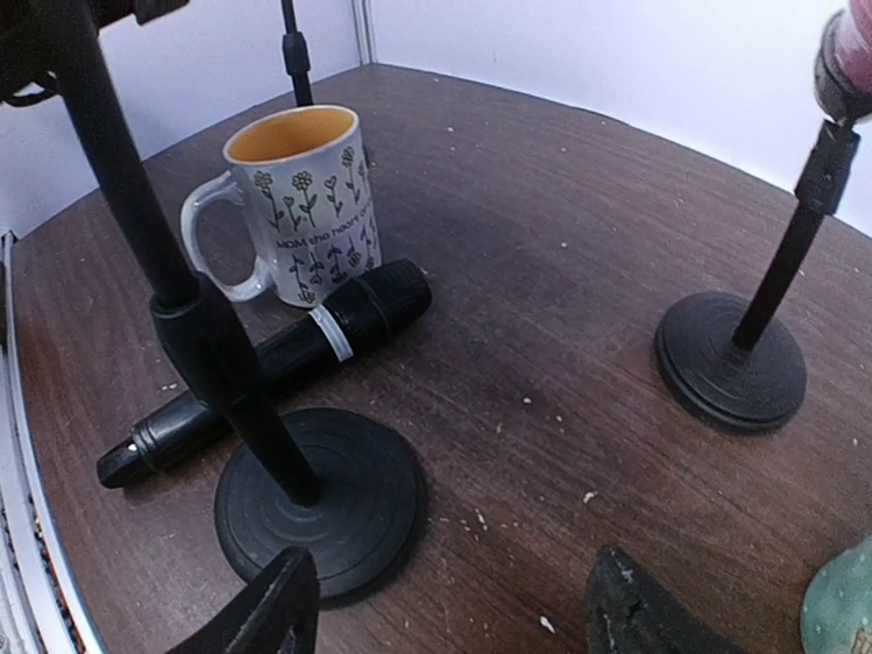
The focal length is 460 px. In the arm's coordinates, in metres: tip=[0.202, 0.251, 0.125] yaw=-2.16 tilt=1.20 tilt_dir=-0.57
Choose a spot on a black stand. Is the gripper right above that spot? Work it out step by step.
Black stand: at (730, 361)
Going straight down, the gripper lands at: (464, 632)
Gap right in the picture ≈ 0.168 m
Gap up in the picture ≈ 0.130 m
Picture right, in the arm's axes = (cos(yaw), sin(yaw)) = (cos(-2.16), sin(-2.16)) = (-0.556, -0.831)
Picture up, in the arm's axes = (-sin(yaw), cos(yaw)) = (0.831, -0.556)
Move = gap right × picture right + gap up × picture up = 0.168 × (-0.556, -0.831) + 0.130 × (0.831, -0.556) = (0.015, -0.212) m
New position = tip + move = (0.202, 0.251) + (0.015, -0.212) = (0.217, 0.039) m
Length of the move = √(0.015² + (-0.212)²) = 0.213 m
Lined up (within 0.02 m)? 0.213 ≥ 0.02, so no
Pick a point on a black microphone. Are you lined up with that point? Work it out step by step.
Black microphone: at (376, 305)
Going straight down, the gripper lands at: (464, 632)
Gap right in the picture ≈ -0.044 m
Gap up in the picture ≈ 0.169 m
Picture right, in the arm's axes = (cos(yaw), sin(yaw)) = (cos(-2.16), sin(-2.16)) = (-0.556, -0.831)
Picture up, in the arm's axes = (-sin(yaw), cos(yaw)) = (0.831, -0.556)
Move = gap right × picture right + gap up × picture up = -0.044 × (-0.556, -0.831) + 0.169 × (0.831, -0.556) = (0.165, -0.057) m
New position = tip + move = (0.202, 0.251) + (0.165, -0.057) = (0.367, 0.194) m
Length of the move = √(0.165² + (-0.057)²) = 0.175 m
Lined up (within 0.02 m)? 0.175 ≥ 0.02, so no
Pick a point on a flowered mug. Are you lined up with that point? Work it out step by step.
Flowered mug: at (297, 180)
Going straight down, the gripper lands at: (464, 632)
Gap right in the picture ≈ -0.082 m
Gap up in the picture ≈ 0.200 m
Picture right, in the arm's axes = (cos(yaw), sin(yaw)) = (cos(-2.16), sin(-2.16)) = (-0.556, -0.831)
Picture up, in the arm's axes = (-sin(yaw), cos(yaw)) = (0.831, -0.556)
Move = gap right × picture right + gap up × picture up = -0.082 × (-0.556, -0.831) + 0.200 × (0.831, -0.556) = (0.212, -0.043) m
New position = tip + move = (0.202, 0.251) + (0.212, -0.043) = (0.414, 0.208) m
Length of the move = √(0.212² + (-0.043)²) = 0.216 m
Lined up (within 0.02 m)? 0.216 ≥ 0.02, so no
